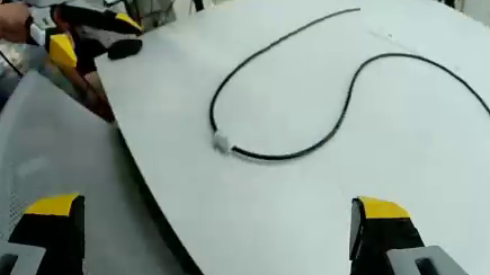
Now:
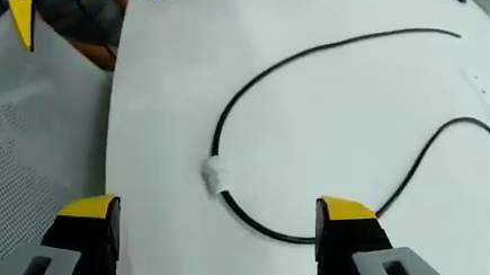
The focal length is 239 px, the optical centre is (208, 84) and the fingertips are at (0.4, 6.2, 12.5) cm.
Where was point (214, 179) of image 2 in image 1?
[224, 143]
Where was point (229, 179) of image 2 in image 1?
[232, 140]
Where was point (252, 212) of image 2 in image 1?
[258, 153]
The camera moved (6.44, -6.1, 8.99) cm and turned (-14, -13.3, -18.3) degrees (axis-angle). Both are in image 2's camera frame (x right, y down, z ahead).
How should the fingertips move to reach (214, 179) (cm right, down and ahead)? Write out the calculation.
Same point in image 1: (224, 143)
Lens distortion: small
Without the rotation = (224, 143) rotated by (14, 13.3, 18.3) degrees = (269, 96)
Shift in y = 96 − 179 = -83 px
Pixels from centre = 96 − 84 = 12 px
Depth = (focal length × move down − pixels from centre × move ahead) / shift = (239 × (-6.1) − 12 × 8.99) / (-83) = (-1457.9 − 107.88) / (-83) = -1565.78 / (-83) = 18.9 cm
Right of the camera ≈ 0.5 cm
Down from the camera ≈ 7.9 cm
Offset = (right, down, depth) − fingertips = (0.5, 7.9, 18.9) − (0.4, 6.2, 12.5) = (0.1, 1.7, 6.4) cm
Would the fingertips close on that exact spot? no
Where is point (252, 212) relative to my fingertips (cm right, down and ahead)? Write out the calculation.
Same point in image 1: (258, 153)
Lens distortion: too large to triangulate
Depth ≈ 18.1 cm
Right of the camera ≈ 3.8 cm
Down from the camera ≈ 10.9 cm
Offset = (right, down, depth) − fingertips = (3.8, 10.9, 18.1) − (0.4, 6.2, 12.5) = (3.4, 4.7, 5.6) cm
Would the fingertips close on that exact spot? no
